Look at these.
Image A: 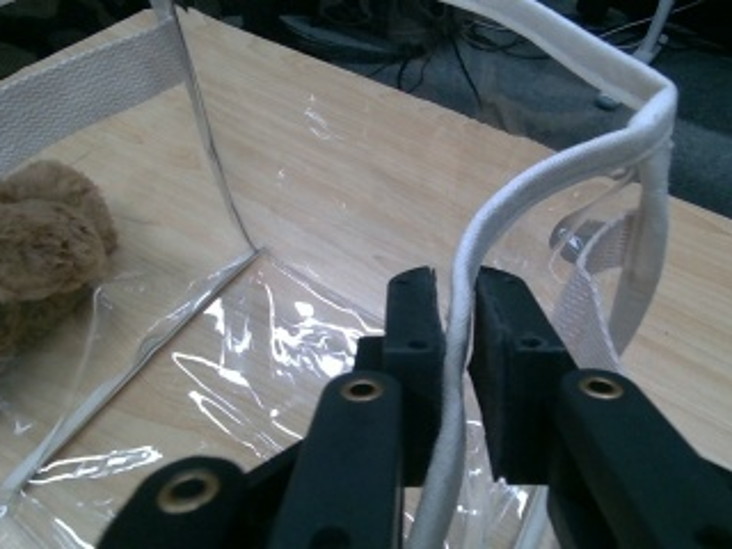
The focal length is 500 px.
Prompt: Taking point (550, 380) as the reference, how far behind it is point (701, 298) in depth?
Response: It's 9.8 in farther away.

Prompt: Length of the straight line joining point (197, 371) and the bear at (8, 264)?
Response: They're about 4.3 in apart.

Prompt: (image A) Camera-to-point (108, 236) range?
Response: Point (108, 236) sits about 14.3 in away.

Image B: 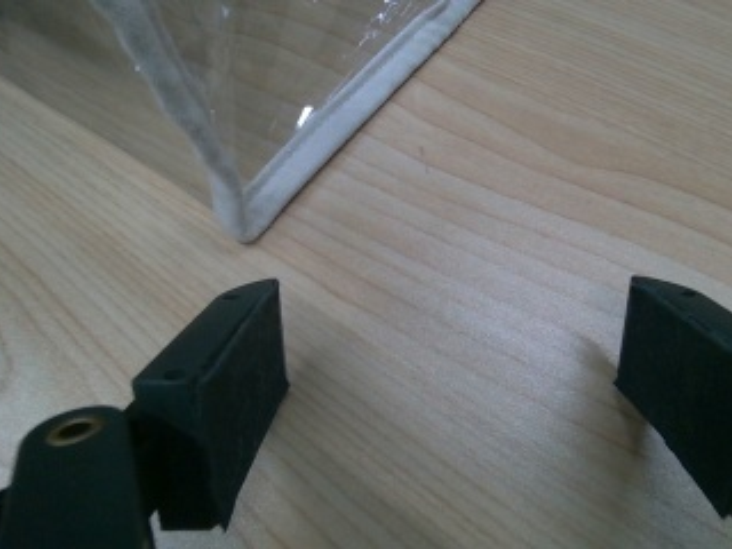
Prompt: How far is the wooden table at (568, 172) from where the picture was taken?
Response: The camera is 5.1 in from the wooden table at (568, 172).

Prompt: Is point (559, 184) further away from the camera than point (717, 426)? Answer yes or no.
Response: yes

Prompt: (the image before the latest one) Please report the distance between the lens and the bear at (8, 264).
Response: 10.4 in or so.

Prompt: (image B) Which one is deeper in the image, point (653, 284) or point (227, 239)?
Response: That's point (227, 239).

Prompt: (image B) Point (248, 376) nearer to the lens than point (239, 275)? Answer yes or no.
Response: yes

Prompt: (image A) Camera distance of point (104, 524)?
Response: Point (104, 524) sits about 10.4 in away.

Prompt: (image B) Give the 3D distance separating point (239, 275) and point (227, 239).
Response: Around 0.4 in.

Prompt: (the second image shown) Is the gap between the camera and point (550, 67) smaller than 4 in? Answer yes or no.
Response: no

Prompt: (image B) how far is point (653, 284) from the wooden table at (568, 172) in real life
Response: roughly 2.3 in

